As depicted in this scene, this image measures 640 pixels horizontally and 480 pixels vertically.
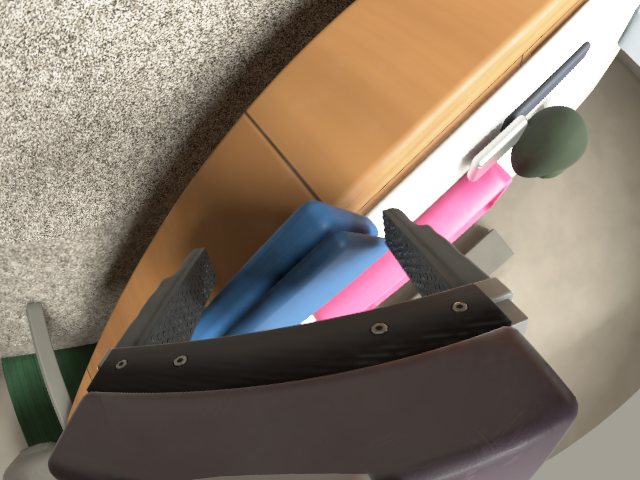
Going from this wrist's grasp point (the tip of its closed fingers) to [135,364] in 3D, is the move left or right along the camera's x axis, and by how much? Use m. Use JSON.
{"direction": "left", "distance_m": 0.036}

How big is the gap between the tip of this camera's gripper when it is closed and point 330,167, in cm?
7.8

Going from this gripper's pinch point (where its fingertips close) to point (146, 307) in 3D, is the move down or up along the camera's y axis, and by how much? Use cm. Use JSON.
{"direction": "down", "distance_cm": 2.7}

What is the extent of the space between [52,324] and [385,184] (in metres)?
1.723

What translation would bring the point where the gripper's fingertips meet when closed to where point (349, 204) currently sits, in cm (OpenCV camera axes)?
(3.7, -3.1, 4.4)

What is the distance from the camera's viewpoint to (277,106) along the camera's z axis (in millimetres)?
255

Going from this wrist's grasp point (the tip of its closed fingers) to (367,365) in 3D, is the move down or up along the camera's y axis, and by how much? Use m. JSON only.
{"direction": "down", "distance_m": 0.022}

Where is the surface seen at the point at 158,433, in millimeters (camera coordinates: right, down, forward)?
(-32, 38, 46)

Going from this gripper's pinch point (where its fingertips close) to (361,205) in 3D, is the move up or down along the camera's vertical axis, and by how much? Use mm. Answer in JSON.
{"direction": "up", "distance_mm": 32}

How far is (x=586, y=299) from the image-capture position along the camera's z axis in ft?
4.445

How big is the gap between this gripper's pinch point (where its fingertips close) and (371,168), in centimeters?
8.3

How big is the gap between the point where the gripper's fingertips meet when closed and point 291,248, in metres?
0.035

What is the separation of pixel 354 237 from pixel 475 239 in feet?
5.981

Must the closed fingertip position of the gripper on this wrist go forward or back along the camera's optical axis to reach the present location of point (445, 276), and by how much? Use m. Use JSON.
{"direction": "back", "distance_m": 0.085}

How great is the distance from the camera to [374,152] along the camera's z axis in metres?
0.215

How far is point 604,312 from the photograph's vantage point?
50.54 inches

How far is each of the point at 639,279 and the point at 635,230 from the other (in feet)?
1.052

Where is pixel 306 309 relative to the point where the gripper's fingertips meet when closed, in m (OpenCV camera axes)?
(0.005, 0.045, 0.024)

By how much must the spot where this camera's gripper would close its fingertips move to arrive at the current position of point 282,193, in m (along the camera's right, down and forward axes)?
(-0.016, -0.042, 0.063)

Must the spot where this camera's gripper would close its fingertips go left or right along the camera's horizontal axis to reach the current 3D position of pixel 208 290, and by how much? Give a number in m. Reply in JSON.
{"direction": "left", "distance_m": 0.051}
